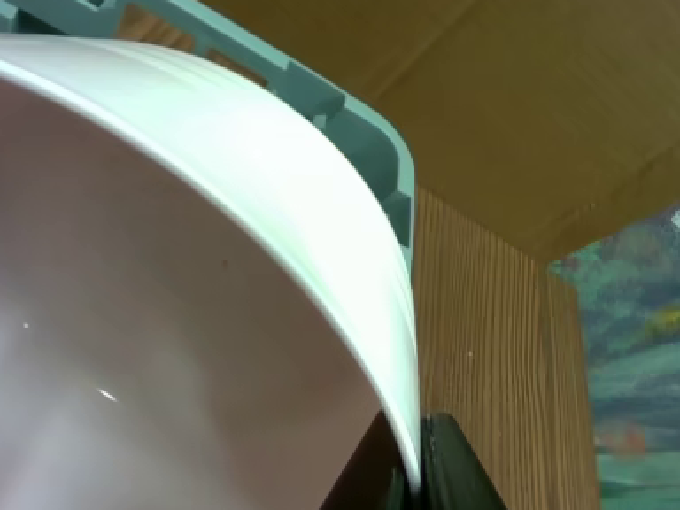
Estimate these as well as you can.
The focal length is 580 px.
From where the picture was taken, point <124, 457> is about 14 centimeters away.
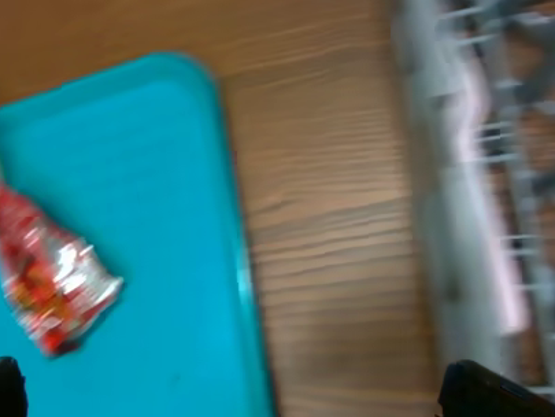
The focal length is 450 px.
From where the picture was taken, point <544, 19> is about 27 centimeters away.
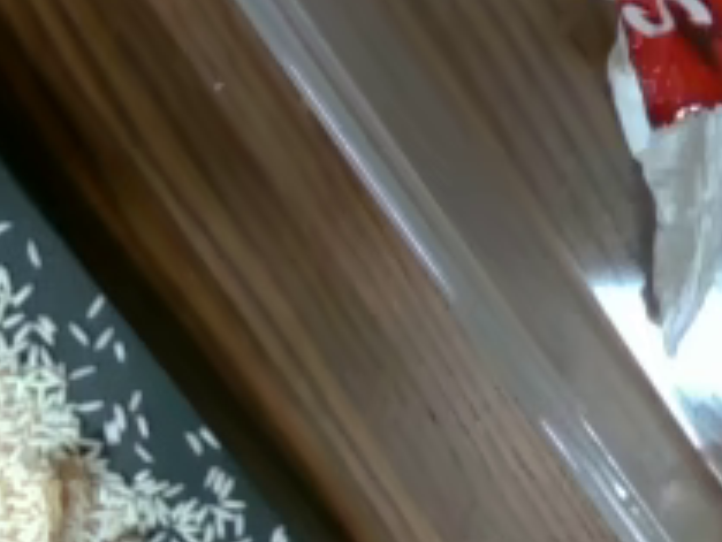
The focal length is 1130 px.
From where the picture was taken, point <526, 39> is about 27 centimeters away.
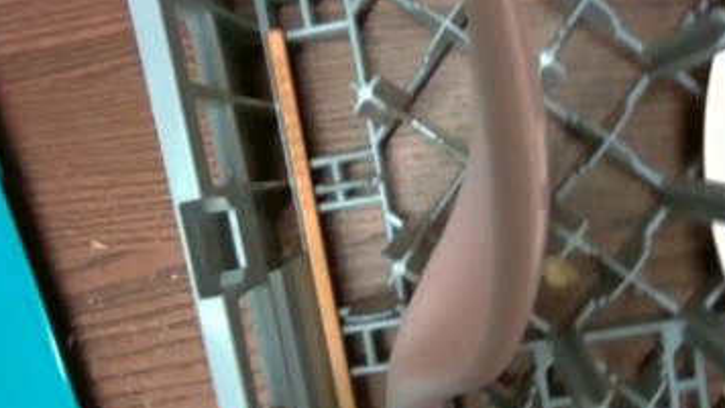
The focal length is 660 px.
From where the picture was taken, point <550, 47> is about 27 centimeters away.
